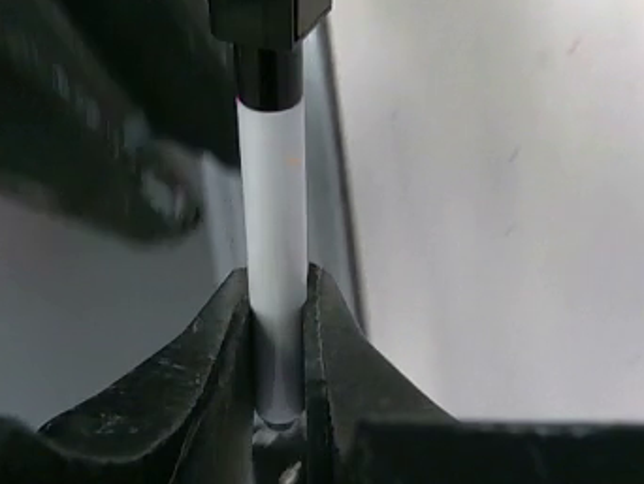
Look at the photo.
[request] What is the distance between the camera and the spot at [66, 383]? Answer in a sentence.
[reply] The camera is separated from the spot at [66, 383] by 55.3 centimetres.
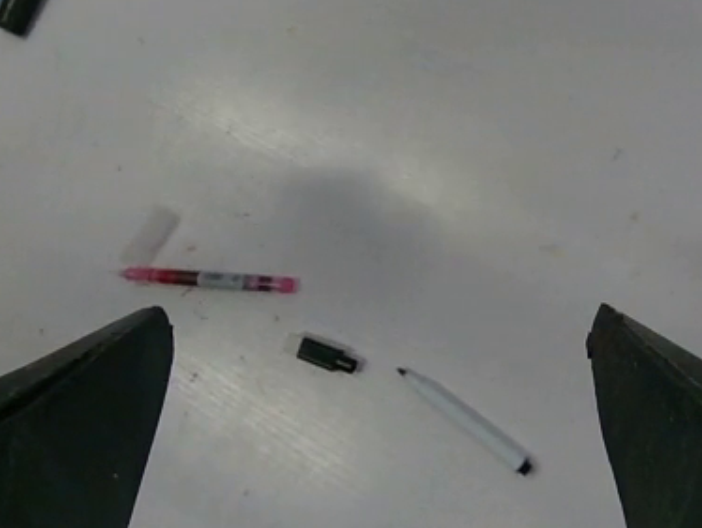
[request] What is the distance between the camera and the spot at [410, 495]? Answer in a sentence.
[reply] The camera is separated from the spot at [410, 495] by 40.7 centimetres.
